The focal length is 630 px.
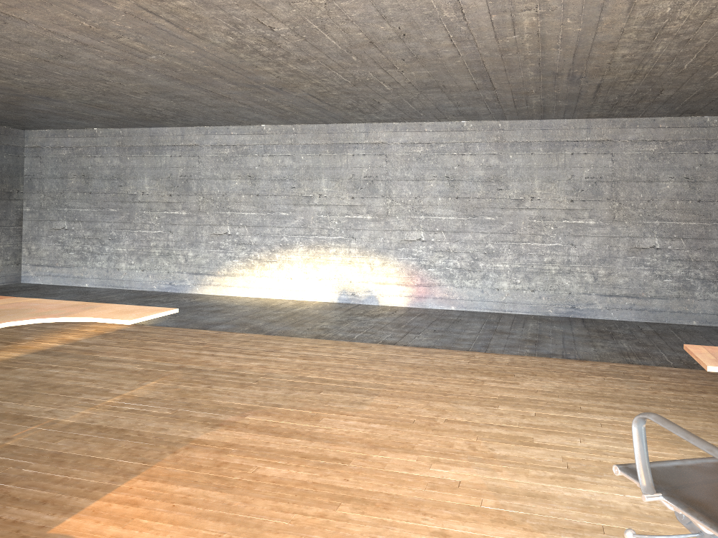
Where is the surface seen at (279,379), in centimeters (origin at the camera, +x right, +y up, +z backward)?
(-57, -80, -468)

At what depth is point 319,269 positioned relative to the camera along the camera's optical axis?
9.30 m

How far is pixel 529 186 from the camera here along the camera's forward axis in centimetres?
837

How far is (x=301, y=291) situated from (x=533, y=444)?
6.21m

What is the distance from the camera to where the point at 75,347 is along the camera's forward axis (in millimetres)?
5601

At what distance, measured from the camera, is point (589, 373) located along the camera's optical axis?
16.6 ft

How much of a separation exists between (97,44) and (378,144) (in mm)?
4649

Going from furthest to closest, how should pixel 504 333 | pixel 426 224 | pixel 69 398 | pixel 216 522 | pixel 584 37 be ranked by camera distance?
pixel 426 224 > pixel 504 333 > pixel 584 37 > pixel 69 398 > pixel 216 522

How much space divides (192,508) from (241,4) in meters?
2.87

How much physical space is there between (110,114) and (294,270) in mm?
3367

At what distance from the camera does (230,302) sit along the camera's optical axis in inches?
357

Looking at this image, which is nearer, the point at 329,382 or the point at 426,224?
the point at 329,382

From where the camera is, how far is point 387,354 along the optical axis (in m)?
5.60

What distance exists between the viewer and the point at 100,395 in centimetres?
421

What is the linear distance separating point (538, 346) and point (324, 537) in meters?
4.40

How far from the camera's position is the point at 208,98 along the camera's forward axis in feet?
23.7

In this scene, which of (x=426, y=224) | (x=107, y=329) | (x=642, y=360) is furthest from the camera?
(x=426, y=224)

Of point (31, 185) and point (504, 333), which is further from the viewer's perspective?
point (31, 185)

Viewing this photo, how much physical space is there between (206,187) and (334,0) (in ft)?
21.0

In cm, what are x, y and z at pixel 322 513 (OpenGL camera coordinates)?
(-15, -98, -267)

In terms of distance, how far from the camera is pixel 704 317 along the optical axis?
7.91m

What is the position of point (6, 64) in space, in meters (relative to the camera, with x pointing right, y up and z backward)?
(-3.24, 1.87, -5.69)

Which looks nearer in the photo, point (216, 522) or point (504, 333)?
point (216, 522)
